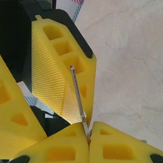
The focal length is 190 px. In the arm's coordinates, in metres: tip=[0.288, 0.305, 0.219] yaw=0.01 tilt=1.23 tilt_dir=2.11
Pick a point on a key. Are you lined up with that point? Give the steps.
Key: pixel (77, 93)
Where the gripper would land if it went straight down: (88, 134)
Offset right in the image ≈ 0.009 m, after correcting for the viewing angle (in raw pixels, the point is left of the landing spot)
Offset up in the image ≈ 0.016 m
Image right, in the arm's axes = (cos(yaw), sin(yaw)) = (cos(0.01), sin(0.01)) = (1.000, 0.010)
Image up, in the arm's axes = (-sin(yaw), cos(yaw)) = (-0.010, 1.000)
Move = offset right × image right + offset up × image up = 0.009 × (1.000, 0.010) + 0.016 × (-0.010, 1.000) = (0.009, 0.016) m
Goal = tip + move = (0.288, 0.305) + (0.009, 0.016) = (0.297, 0.321) m
Distance to move = √(0.009² + 0.016²) = 0.018 m
Lined up (within 0.02 m)? 0.018 < 0.02, so yes
